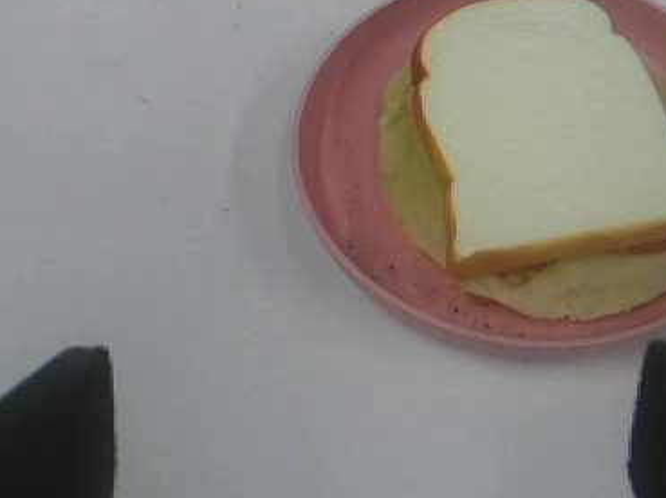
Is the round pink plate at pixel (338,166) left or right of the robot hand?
Left.
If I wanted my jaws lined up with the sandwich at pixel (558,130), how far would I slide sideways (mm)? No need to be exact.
82 mm to the right.
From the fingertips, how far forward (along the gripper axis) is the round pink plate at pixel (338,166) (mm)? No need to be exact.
298 mm.
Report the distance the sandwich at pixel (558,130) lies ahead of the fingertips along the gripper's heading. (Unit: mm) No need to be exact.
255 mm.
